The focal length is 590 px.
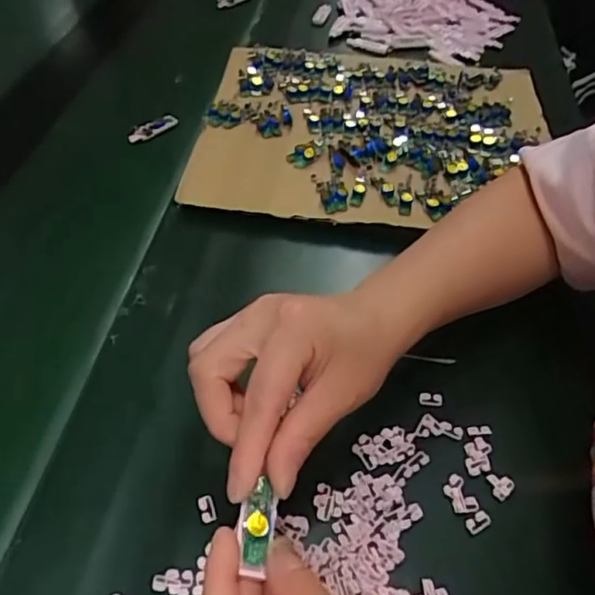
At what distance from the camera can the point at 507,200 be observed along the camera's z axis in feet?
1.270

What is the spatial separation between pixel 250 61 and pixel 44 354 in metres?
0.425

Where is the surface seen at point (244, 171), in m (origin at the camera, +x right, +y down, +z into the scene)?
(-0.050, -0.117, 0.539)

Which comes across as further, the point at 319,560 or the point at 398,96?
the point at 398,96

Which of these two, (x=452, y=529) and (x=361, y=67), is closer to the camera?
(x=452, y=529)

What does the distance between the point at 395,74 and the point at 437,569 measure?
0.513 meters

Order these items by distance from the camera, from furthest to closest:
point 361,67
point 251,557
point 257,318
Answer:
point 361,67, point 257,318, point 251,557

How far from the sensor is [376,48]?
0.755 m

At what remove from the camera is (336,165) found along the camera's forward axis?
0.547m

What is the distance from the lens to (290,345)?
0.280 meters

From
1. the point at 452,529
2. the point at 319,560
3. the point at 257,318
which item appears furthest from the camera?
the point at 452,529

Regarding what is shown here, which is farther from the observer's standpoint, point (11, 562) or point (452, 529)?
point (452, 529)

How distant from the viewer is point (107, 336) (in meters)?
0.426

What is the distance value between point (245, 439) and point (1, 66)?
0.799 m

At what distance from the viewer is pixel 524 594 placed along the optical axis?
0.397m

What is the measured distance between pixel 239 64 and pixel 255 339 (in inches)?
18.52

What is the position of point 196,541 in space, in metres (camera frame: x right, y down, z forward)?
(-0.057, 0.137, 0.336)

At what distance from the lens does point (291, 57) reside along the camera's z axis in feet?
2.226

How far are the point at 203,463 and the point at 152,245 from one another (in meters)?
0.198

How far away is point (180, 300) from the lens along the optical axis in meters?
0.455

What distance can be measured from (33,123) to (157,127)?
0.653ft

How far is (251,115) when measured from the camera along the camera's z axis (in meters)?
0.602

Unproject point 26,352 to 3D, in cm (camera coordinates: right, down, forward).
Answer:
(-19.0, 3.8, 41.1)
